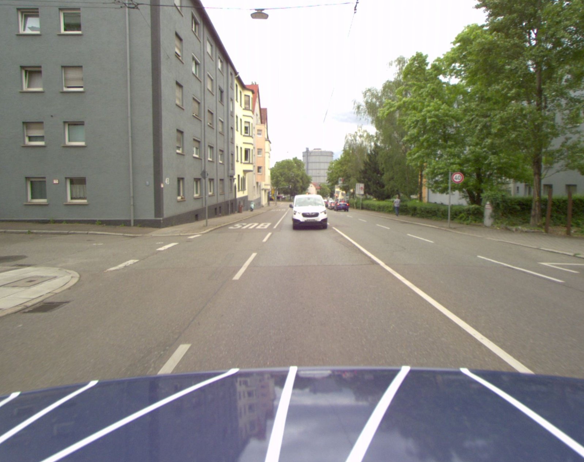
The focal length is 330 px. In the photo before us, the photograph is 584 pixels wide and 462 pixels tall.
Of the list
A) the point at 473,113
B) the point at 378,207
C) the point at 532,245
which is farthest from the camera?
the point at 378,207

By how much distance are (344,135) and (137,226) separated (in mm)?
54396

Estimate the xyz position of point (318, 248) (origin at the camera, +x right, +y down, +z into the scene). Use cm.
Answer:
(90, 55, 1146)

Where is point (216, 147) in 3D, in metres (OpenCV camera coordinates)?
(-6.13, -6.80, 26.52)

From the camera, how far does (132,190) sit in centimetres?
1586

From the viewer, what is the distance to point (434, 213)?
25.1 metres

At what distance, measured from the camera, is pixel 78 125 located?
15619 mm

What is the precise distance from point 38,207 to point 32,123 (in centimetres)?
400

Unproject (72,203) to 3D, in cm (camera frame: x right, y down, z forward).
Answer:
(-1071, -137, 1625)

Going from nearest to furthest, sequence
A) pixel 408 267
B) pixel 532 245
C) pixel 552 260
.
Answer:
pixel 408 267, pixel 552 260, pixel 532 245

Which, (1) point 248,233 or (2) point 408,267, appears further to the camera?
(1) point 248,233

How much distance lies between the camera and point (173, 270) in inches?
328

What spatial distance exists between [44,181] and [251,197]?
33.6m

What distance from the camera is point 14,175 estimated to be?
52.2 feet

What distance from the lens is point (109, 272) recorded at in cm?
835

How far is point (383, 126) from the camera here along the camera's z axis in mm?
36216

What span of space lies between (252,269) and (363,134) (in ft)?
192

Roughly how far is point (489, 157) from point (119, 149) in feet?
70.5

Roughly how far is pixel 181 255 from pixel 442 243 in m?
9.70

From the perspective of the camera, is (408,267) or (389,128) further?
(389,128)

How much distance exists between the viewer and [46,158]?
51.6 ft

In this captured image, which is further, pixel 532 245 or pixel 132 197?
pixel 132 197

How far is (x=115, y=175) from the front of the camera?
51.9 feet
